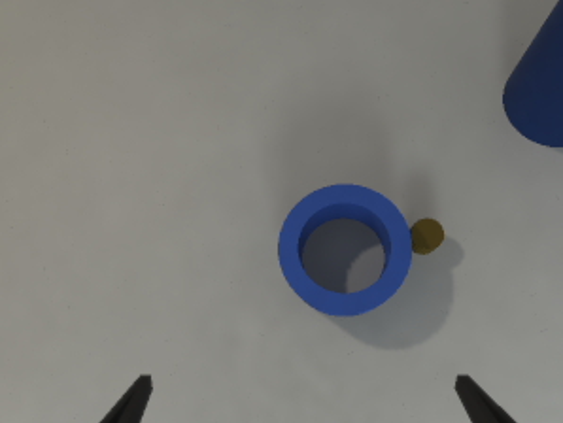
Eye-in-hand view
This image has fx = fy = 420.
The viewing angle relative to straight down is 18°.
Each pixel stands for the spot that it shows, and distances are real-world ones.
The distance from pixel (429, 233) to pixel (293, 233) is 11.8 centimetres.
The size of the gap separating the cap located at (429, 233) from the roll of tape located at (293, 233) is 0.6 centimetres.
